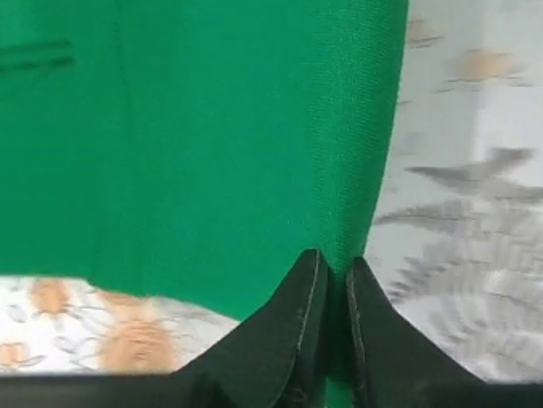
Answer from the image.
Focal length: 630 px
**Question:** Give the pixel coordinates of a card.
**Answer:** I don't see any card in this image.

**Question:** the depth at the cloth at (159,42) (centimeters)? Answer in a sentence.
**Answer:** I'd estimate 27.8 cm.

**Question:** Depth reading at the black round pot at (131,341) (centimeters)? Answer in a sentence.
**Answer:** This photo doesn't show any black round pot.

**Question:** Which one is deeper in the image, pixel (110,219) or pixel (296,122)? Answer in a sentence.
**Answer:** That would be pixel (110,219).

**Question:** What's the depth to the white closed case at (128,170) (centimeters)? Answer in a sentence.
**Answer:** I can't answer that: there isn't a white closed case in the photo.

